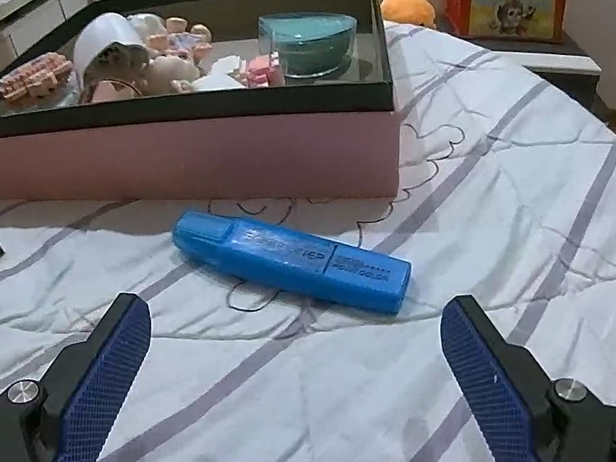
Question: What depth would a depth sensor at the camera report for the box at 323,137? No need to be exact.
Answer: Around 8 in.

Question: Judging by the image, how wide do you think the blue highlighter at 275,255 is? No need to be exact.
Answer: I'd put it at 1 in.

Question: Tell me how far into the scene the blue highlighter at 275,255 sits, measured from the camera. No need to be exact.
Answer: Roughly 7 in.

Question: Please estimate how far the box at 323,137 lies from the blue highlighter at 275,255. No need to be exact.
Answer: approx 2 in

